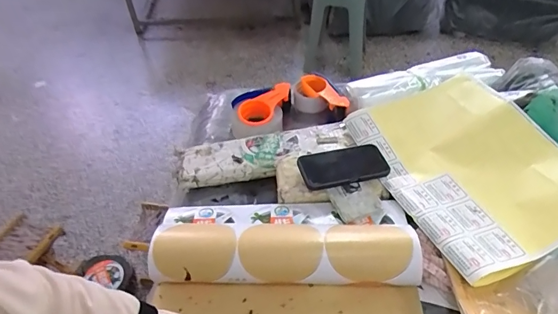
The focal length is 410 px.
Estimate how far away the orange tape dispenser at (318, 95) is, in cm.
97.7
